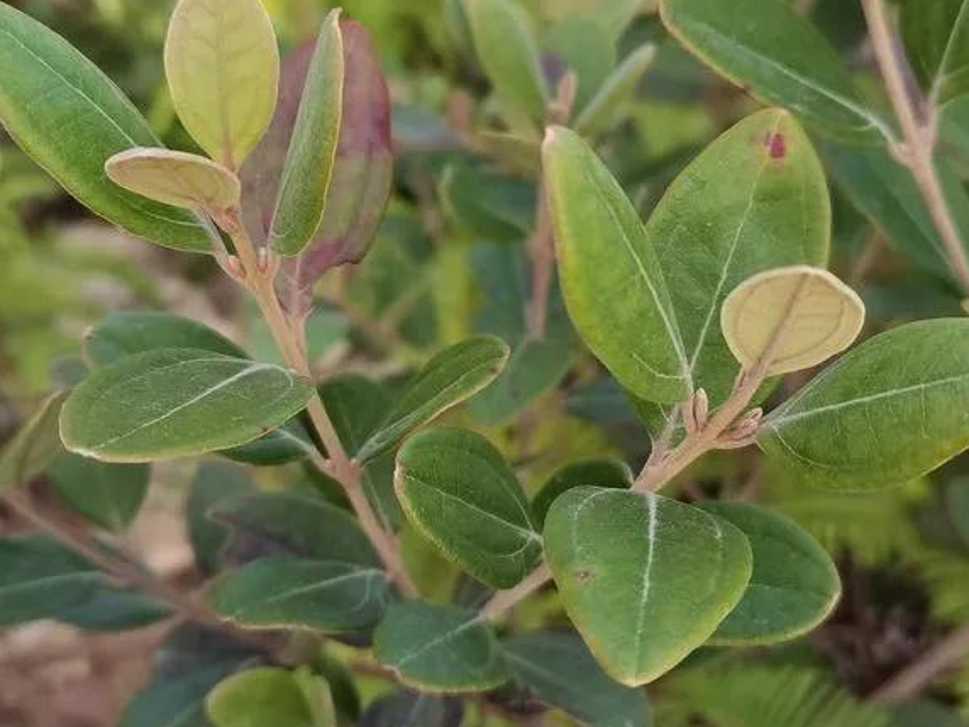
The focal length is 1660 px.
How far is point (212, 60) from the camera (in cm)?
23.5
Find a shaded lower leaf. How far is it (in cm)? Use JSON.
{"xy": [776, 580], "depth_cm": 26.4}
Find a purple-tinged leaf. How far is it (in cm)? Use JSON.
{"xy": [348, 170], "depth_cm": 27.7}
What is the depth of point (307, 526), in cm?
32.7
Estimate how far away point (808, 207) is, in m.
0.26
